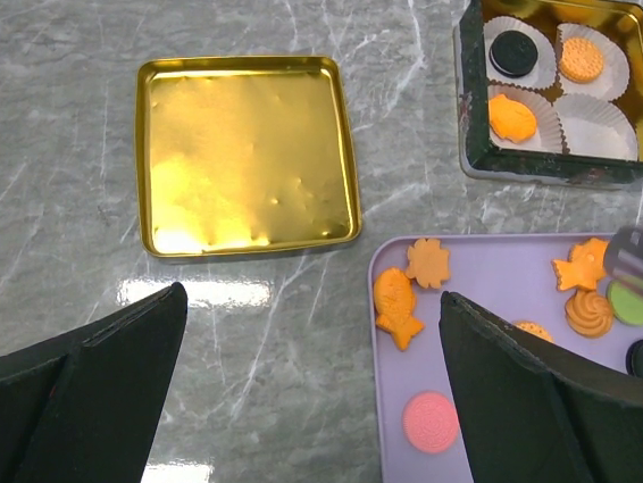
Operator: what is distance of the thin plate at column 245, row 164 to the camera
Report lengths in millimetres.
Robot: 377mm
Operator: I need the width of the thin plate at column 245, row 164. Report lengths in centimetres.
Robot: 18.0cm
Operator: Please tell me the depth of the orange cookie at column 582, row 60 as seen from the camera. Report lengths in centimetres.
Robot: 43.6cm
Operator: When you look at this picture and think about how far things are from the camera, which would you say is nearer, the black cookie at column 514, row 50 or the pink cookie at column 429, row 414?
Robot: the pink cookie
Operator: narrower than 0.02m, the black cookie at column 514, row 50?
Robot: no
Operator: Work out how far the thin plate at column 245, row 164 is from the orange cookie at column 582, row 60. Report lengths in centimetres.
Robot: 34.6cm
